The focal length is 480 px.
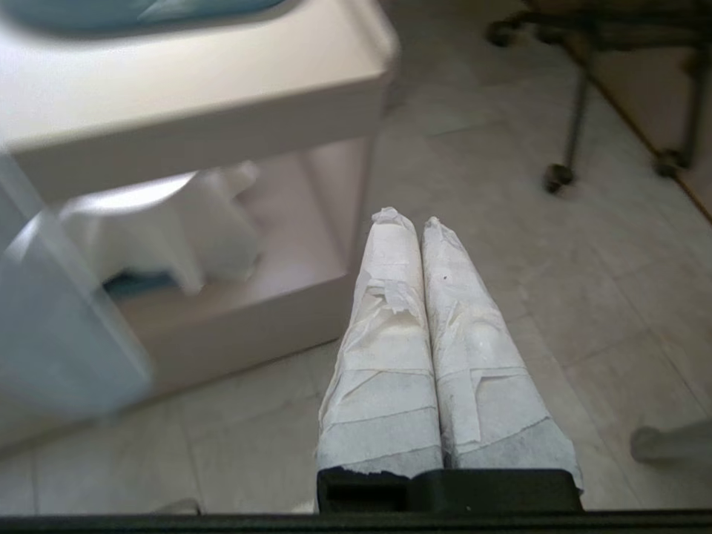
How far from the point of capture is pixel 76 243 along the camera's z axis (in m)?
0.736

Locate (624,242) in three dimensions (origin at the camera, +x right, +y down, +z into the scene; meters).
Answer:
(0.910, -0.082, 1.584)

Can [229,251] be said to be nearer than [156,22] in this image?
No

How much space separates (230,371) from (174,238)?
0.545 m

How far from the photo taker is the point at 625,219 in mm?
1629

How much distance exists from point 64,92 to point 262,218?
0.552 metres

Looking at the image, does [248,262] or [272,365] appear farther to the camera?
[272,365]

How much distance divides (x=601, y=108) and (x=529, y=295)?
919 millimetres

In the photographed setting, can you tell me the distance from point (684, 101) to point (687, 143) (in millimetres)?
144

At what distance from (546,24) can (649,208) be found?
2.477 feet

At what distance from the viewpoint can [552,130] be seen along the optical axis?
1.775m

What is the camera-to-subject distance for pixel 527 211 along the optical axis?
1.606 metres

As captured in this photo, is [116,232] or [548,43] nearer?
[116,232]

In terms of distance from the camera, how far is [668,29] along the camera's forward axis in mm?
1393

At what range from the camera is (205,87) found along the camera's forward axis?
490 millimetres

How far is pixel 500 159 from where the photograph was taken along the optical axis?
1.687 m

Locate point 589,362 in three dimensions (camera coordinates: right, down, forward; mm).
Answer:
(694, 282, 1388)

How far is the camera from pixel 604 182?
1.691 metres

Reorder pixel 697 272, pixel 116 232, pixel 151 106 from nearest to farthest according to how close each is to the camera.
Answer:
pixel 151 106, pixel 116 232, pixel 697 272

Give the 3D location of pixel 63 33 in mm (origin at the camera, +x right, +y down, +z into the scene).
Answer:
(-298, -239, 501)

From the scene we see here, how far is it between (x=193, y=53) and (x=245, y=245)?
0.431 m

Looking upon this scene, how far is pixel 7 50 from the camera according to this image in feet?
1.604

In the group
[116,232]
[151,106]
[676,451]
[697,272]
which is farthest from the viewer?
[697,272]
